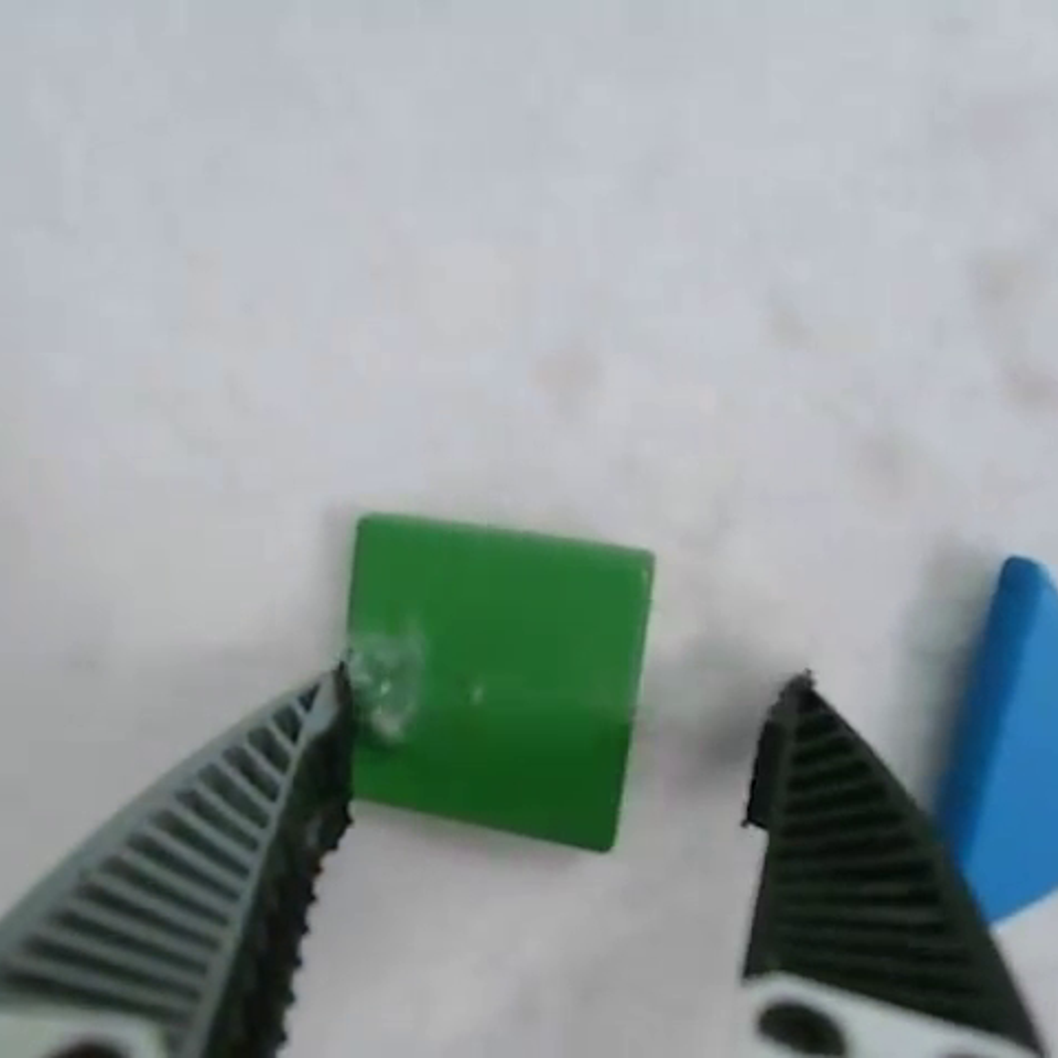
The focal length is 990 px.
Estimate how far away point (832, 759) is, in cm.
10.3
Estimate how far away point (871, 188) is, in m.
0.117
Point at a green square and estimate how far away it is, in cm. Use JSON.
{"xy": [494, 673], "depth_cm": 11.8}
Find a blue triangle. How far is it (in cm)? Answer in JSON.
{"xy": [1032, 741], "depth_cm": 11.1}
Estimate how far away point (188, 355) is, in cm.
12.8
